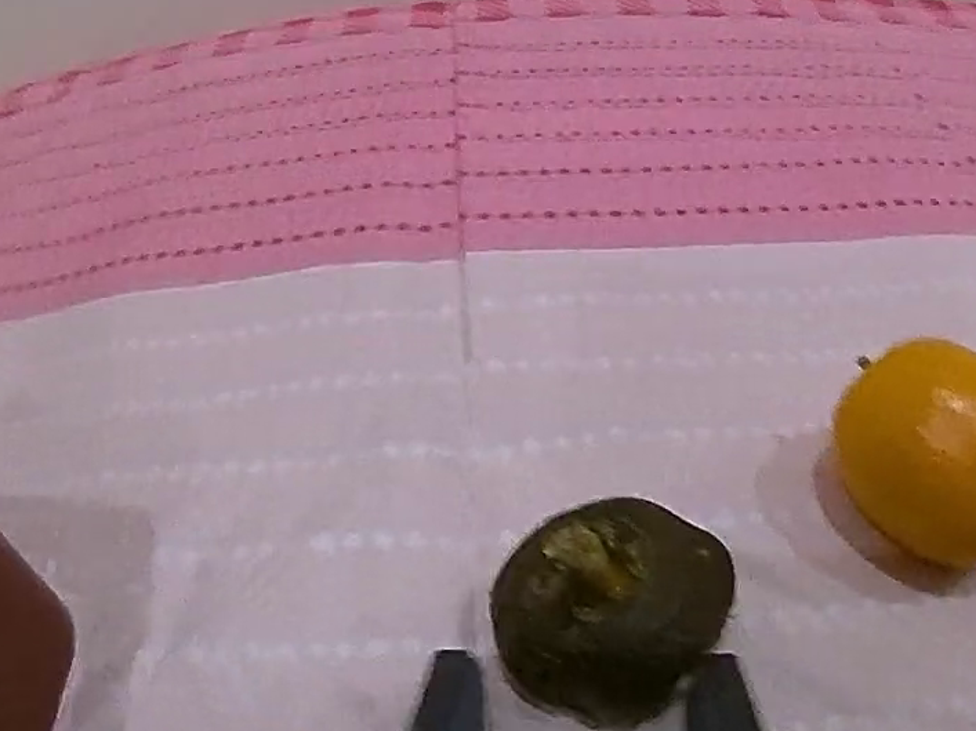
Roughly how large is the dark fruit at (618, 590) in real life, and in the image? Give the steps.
Actual size ≈ 3.5 cm
Opposite edges: (543, 703), (671, 512)
Apparent size = √((671 − 543)² + (703 − 512)²) = 230 px
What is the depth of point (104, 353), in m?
0.18
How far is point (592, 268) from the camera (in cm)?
19.2
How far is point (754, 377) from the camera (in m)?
0.17
